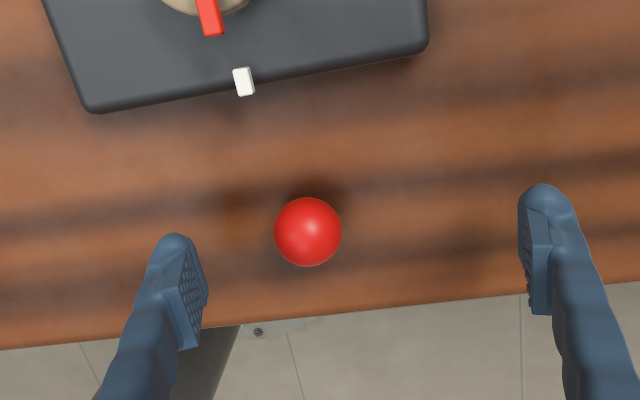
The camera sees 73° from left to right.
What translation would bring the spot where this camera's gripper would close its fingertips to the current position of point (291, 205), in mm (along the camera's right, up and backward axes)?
(-25, 15, -4)

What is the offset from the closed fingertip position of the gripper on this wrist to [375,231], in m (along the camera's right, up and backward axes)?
(0.012, 0.003, -0.024)

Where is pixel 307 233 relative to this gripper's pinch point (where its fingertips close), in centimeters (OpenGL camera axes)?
(-1.8, 0.5, 0.4)

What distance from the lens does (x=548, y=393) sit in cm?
117.6

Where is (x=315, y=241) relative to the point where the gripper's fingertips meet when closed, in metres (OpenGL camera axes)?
(-0.015, 0.001, 0.004)

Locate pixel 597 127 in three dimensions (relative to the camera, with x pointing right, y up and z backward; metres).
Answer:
(0.111, 0.029, -0.174)

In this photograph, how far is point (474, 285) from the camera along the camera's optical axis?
20.6 centimetres

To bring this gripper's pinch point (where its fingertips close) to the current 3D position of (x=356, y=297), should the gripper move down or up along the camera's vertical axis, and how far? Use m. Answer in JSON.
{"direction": "down", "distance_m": 0.030}

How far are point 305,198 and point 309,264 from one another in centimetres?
2.7

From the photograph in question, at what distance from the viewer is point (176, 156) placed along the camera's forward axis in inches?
7.58

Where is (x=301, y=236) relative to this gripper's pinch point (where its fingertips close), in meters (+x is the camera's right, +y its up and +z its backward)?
(-0.020, 0.003, 0.004)

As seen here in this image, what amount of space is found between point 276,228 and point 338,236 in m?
0.026

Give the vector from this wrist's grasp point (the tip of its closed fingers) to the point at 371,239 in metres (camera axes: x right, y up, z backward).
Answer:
(0.011, 0.000, -0.025)

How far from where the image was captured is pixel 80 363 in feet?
4.151

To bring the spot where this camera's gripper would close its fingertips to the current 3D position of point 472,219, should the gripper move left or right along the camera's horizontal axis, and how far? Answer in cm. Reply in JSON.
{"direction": "right", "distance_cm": 5.5}

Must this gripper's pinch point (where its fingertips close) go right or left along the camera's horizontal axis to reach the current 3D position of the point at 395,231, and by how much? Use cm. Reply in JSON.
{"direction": "right", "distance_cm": 2.2}

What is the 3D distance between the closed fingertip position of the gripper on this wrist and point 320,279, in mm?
43

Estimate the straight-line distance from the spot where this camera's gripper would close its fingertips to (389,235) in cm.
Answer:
3.1

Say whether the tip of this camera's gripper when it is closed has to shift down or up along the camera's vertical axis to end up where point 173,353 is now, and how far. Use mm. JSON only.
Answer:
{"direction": "down", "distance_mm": 30}

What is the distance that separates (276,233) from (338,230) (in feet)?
0.084
